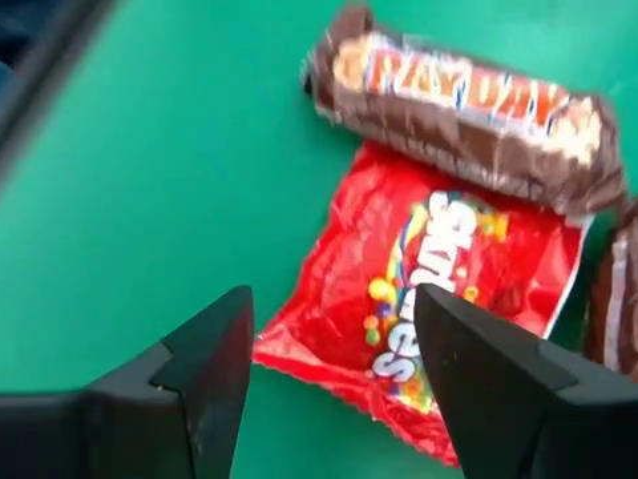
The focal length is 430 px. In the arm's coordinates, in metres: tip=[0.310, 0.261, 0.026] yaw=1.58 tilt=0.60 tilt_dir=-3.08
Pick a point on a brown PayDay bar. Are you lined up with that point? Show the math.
Brown PayDay bar: at (465, 107)
Going straight down, the gripper lands at: (329, 315)
Offset right in the image ≈ 0.041 m
Offset up in the image ≈ 0.059 m
Image right, in the arm's axes = (cos(yaw), sin(yaw)) = (cos(1.58), sin(1.58)) = (-0.009, 1.000)
Image up, in the arm's axes = (-sin(yaw), cos(yaw)) = (-1.000, -0.009)
Move = offset right * image right + offset up * image up = 0.041 * (-0.009, 1.000) + 0.059 * (-1.000, -0.009) = (-0.059, 0.040) m
New position = tip + move = (0.310, 0.261) + (-0.059, 0.040) = (0.251, 0.301) m
Distance to move = sqrt((-0.059)^2 + 0.040^2) = 0.071 m
Lined up (within 0.02 m)? 0.071 >= 0.02, so no
